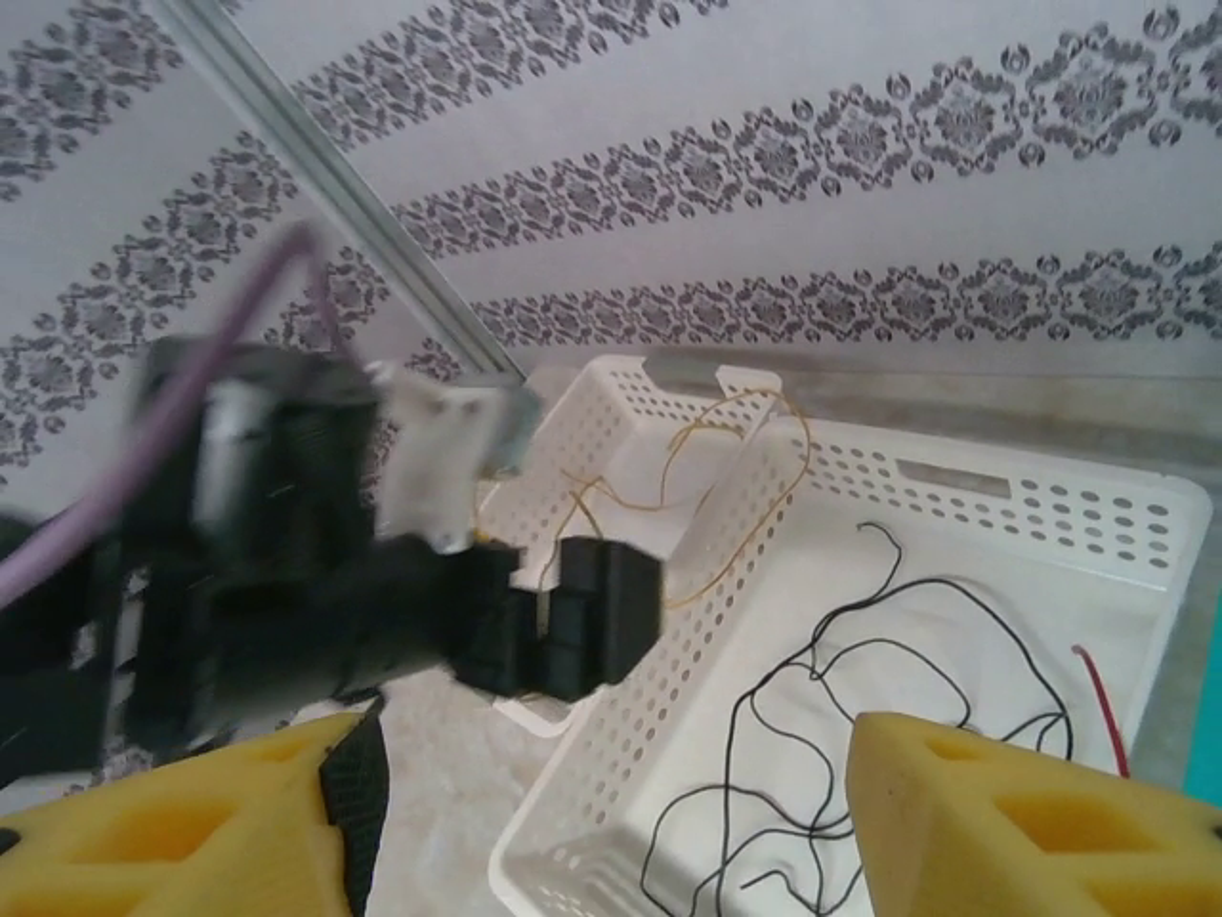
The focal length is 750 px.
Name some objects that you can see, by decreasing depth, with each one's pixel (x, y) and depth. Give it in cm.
white plastic basket: [615, 423], 70.3 cm
white plastic basket: [1096, 556], 41.5 cm

